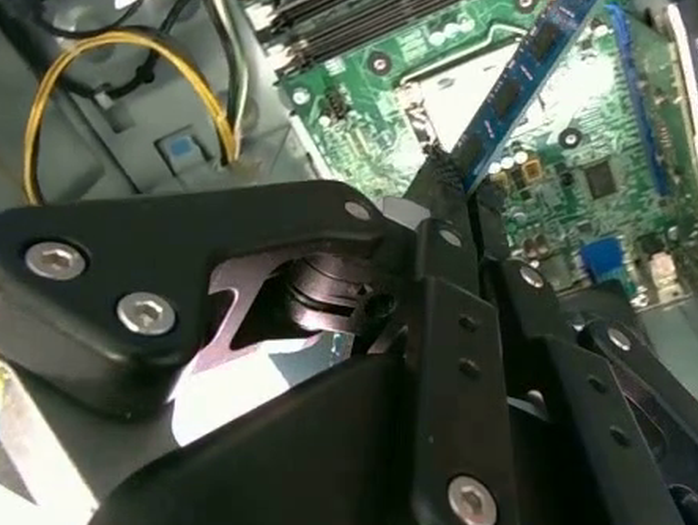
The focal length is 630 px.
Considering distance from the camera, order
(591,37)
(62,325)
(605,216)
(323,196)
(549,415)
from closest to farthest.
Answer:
(62,325) → (549,415) → (323,196) → (591,37) → (605,216)

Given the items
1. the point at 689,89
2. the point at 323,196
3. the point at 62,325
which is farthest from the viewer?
the point at 689,89

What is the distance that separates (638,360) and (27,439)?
9.6 centimetres

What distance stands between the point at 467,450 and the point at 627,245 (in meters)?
0.312

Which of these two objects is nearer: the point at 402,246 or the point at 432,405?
the point at 432,405

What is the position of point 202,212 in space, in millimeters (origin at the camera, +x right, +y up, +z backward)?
(-21, 7, -94)

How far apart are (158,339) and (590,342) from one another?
3.02 inches

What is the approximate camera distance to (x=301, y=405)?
7.5 centimetres

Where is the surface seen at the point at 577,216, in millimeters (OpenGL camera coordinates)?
(127, 25, -339)

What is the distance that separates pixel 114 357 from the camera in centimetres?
6.8

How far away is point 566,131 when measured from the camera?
0.311 metres

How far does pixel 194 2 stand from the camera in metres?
0.303

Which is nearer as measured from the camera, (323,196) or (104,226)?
(104,226)

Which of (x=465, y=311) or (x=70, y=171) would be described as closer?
(x=465, y=311)

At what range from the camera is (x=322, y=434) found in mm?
72

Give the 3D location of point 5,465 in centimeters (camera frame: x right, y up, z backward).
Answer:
(-4.3, -2.6, -8.4)

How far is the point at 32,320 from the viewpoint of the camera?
0.069 m

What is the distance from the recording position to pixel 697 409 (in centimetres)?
10.3

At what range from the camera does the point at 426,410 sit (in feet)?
0.236

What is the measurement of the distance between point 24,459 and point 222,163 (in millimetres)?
259

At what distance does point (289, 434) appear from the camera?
70 mm

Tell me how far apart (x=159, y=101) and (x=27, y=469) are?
287 mm
